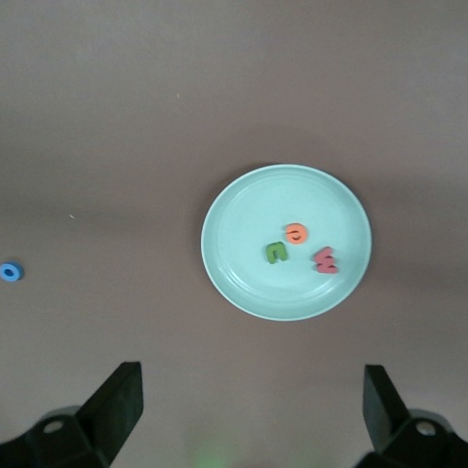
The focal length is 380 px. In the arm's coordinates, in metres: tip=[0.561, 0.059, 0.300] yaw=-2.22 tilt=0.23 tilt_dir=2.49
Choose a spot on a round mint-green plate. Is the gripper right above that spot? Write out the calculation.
Round mint-green plate: at (250, 216)
Going straight down, the gripper lands at: (269, 202)
Gap right in the image ≈ -0.023 m
Gap up in the image ≈ -0.018 m
Image right, in the arm's axes = (cos(yaw), sin(yaw)) = (cos(-2.22), sin(-2.22)) = (-0.605, -0.797)
Image up, in the arm's axes = (-sin(yaw), cos(yaw)) = (0.797, -0.605)
Move = gap right × image right + gap up × image up = -0.023 × (-0.605, -0.797) + (-0.018) × (0.797, -0.605) = (0.000, 0.029) m
Goal = tip + move = (0.561, 0.059) + (0.000, 0.029) = (0.561, 0.088) m
Distance to move = √(0.000² + 0.029²) = 0.029 m
Lined up (within 0.02 m)? 0.029 ≥ 0.02, so no
